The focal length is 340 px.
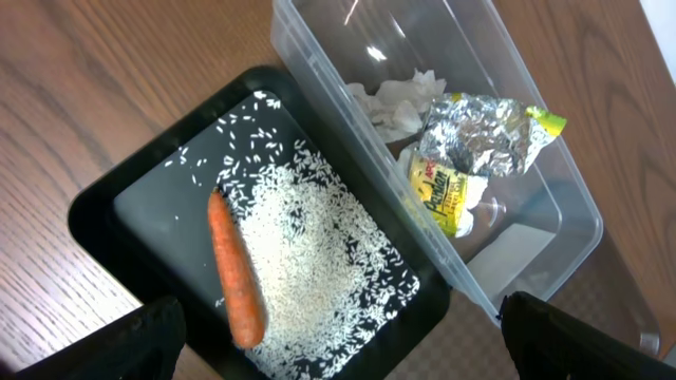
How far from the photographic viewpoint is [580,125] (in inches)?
15.96

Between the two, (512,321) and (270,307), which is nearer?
(512,321)

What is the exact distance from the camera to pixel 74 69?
25.4cm

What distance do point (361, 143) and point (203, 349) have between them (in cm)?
21.4

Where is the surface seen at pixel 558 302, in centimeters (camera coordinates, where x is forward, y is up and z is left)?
(40.8, -13.4, -26.1)

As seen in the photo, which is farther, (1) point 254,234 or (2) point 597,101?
(2) point 597,101

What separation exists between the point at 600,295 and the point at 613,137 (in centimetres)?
19.8

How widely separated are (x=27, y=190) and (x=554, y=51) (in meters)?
0.52

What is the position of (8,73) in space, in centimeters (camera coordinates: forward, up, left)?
(24.3, 8.4, 23.7)

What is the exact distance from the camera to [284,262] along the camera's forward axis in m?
0.30

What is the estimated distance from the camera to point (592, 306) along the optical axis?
0.42m

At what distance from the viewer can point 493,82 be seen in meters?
0.28

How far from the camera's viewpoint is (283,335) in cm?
30.9

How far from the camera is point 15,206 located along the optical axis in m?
0.25

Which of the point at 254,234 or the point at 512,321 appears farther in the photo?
the point at 254,234

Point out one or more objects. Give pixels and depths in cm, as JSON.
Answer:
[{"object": "foil-lined yellow wrapper", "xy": [464, 158], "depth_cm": 28.4}, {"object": "black tray", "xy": [138, 211], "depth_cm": 27.0}]

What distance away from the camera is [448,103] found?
10.89 inches

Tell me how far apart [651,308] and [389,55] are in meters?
0.49
